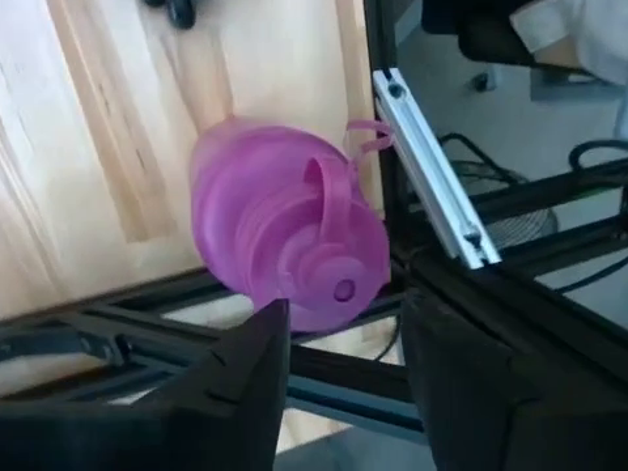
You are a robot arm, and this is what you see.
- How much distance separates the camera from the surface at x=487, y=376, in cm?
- From where the picture was taken, the surface at x=487, y=376 is about 6.7 centimetres away.
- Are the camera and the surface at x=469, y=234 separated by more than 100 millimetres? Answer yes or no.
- Yes.
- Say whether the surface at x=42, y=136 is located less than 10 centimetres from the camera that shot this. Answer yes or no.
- No.
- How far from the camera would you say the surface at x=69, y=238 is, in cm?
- From where the picture was taken, the surface at x=69, y=238 is about 26.9 centimetres away.
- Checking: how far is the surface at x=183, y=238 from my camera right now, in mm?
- In this image, the depth of the surface at x=183, y=238 is roughly 291 millimetres.
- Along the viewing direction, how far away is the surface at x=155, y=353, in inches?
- The estimated depth of the surface at x=155, y=353 from the camera is 8.9 inches.
